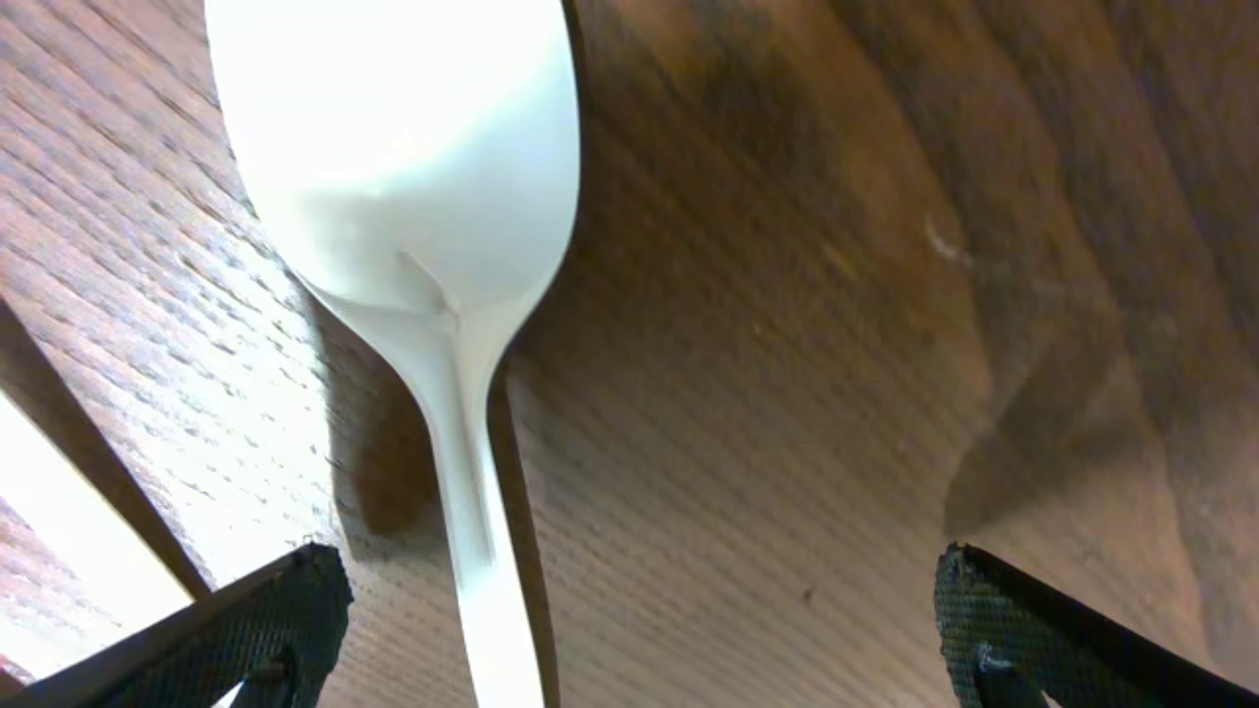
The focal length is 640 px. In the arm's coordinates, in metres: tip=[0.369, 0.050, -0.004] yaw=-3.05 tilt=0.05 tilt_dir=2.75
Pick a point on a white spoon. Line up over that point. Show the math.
White spoon: at (400, 99)
Where the gripper would land: (625, 545)
Offset right in the image ≈ -0.024 m
Offset up in the image ≈ 0.066 m
Image right, in the arm's axes = (cos(yaw), sin(yaw)) = (cos(-3.05), sin(-3.05)) = (-0.996, -0.091)
Image up, in the arm's axes = (-sin(yaw), cos(yaw)) = (0.091, -0.996)
Move = offset right × image right + offset up × image up = -0.024 × (-0.996, -0.091) + 0.066 × (0.091, -0.996) = (0.030, -0.064) m
Goal = tip + move = (0.369, 0.050) + (0.030, -0.064) = (0.399, -0.014) m
Length of the move = √(0.030² + (-0.064)²) = 0.071 m
Lined up already (within 0.02 m)? 0.071 ≥ 0.02, so no
